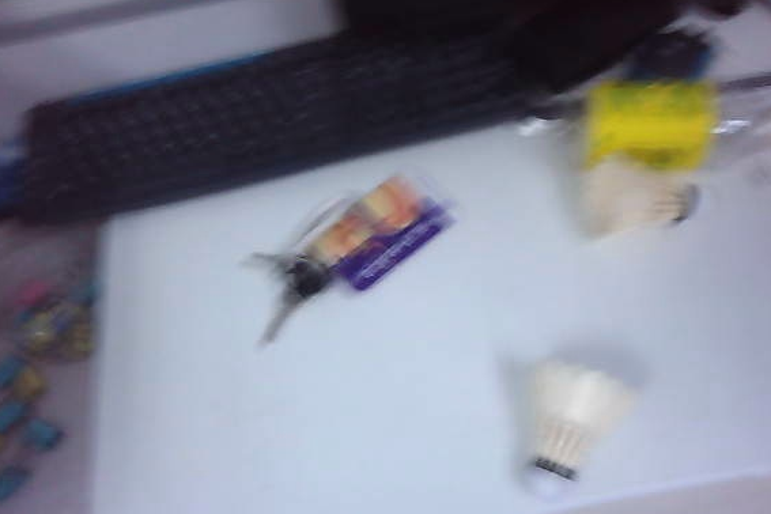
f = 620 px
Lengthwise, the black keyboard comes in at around 435 mm.
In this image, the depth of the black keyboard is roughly 545 mm.
